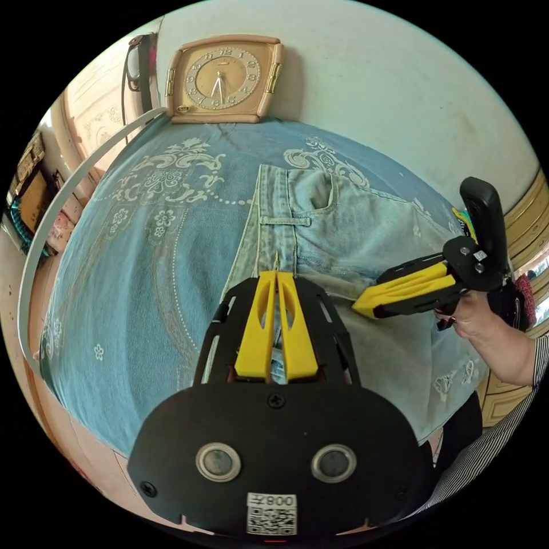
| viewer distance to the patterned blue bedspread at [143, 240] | 0.32 m. |
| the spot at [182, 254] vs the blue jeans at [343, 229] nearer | The spot at [182, 254]. |
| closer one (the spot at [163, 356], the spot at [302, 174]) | The spot at [163, 356]. |
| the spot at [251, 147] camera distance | 0.53 m. |
